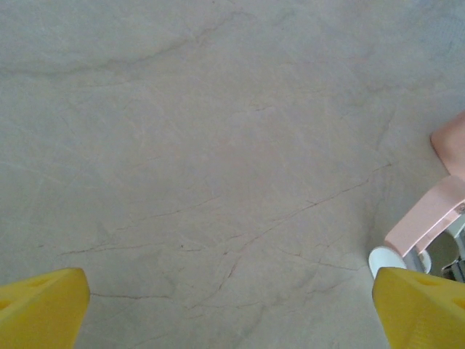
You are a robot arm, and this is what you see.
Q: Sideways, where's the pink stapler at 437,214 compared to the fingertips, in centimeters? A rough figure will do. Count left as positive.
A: -11
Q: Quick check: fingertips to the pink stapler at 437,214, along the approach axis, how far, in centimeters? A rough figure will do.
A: 6
